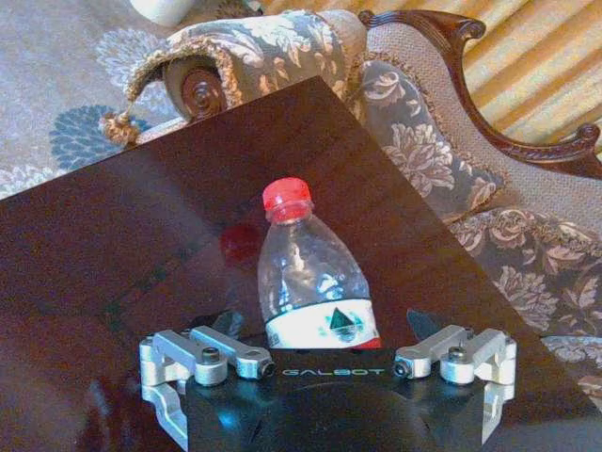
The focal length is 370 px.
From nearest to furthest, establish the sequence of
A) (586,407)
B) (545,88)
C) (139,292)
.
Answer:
1. (139,292)
2. (586,407)
3. (545,88)

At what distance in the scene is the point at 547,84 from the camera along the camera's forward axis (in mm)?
1718

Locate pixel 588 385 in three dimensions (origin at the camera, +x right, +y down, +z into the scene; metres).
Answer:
(0.841, 0.455, 1.082)

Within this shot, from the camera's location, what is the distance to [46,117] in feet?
3.728

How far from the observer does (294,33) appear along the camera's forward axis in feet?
3.242

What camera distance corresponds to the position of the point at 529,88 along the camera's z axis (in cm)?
176.3

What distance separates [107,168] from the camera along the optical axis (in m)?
0.234

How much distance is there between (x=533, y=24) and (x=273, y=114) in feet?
6.005

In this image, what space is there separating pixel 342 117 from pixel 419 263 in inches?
7.72

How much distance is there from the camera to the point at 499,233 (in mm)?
1327

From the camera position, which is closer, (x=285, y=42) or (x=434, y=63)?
(x=285, y=42)

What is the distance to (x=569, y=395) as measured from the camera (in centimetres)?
46.5

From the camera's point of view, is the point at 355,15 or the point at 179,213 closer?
the point at 179,213

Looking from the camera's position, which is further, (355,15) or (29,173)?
(355,15)

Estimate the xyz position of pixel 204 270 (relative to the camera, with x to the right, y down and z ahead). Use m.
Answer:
(-0.063, 0.026, 0.238)

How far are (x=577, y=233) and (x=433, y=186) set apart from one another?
20.55 inches

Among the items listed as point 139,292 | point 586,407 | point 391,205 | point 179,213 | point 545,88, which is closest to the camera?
point 139,292

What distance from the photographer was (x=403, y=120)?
4.200 feet

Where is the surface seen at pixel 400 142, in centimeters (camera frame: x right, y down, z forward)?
(34.5, -31.1, 130.6)

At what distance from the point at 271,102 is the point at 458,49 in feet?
4.197

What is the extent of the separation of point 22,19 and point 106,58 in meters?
0.264

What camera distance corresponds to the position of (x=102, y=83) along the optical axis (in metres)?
1.314

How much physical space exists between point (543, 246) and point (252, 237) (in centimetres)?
136.4
